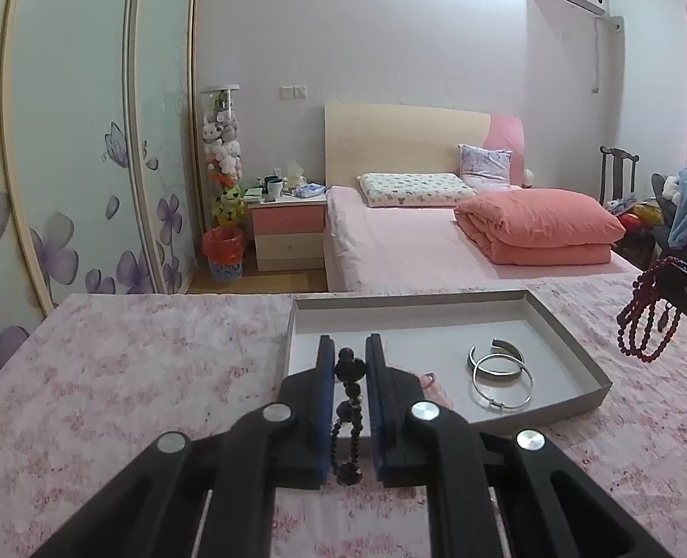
i need the depth for the bed at x=407, y=244
Tell me briefly.
Looks like 1.443 m.
Next: depth of pixel x=232, y=283 minus depth of pixel x=213, y=428. Tell me briefly.
Close to 1.750 m.
From this vantage point, how far off is the grey tray at x=564, y=339? Tell me briefly.
Looks like 0.354 m.
Is the gap between the camera and the nightstand at x=287, y=227 smaller than 4 m?
Yes
Which sits in front relative to the camera, pixel x=311, y=55 or pixel x=513, y=305? Tell me briefly.
Looks like pixel x=513, y=305.
How far does the camera sit from pixel x=133, y=426? Tell me briefly.
I'd estimate 0.267 m.
i need the depth for pixel x=609, y=359
Tell me briefly.
Around 0.338 m.
